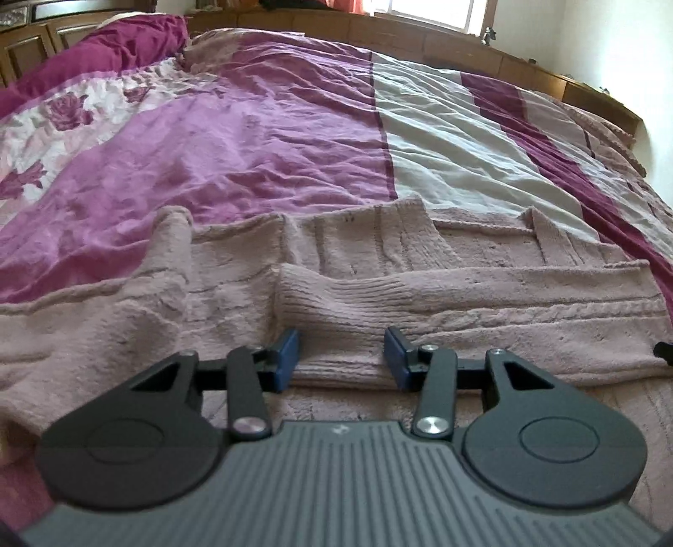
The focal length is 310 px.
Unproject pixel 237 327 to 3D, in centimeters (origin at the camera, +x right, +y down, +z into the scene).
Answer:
(-5.7, 3.8, 16.2)

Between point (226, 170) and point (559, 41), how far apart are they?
3.334 m

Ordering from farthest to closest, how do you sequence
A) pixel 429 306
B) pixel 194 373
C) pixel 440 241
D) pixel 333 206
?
1. pixel 333 206
2. pixel 440 241
3. pixel 429 306
4. pixel 194 373

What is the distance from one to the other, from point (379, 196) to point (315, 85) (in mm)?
430

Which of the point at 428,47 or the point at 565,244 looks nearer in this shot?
the point at 565,244

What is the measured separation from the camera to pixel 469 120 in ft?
1.733

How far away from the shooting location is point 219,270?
0.192 m

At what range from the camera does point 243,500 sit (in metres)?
0.038

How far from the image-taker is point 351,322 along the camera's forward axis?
0.161 meters

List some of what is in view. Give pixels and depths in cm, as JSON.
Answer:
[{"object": "pink knit sweater", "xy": [420, 294], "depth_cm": 18.6}]

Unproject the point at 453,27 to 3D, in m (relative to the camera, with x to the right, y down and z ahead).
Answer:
(0.972, -1.991, 2.032)

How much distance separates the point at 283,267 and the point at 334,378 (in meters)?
0.072

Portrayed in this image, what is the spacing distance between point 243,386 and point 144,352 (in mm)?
65

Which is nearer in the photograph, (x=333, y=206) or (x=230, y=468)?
(x=230, y=468)

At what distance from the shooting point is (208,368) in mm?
87

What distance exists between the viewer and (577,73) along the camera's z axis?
1759 millimetres

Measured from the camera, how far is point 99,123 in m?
0.405

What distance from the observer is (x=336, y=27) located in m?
1.666
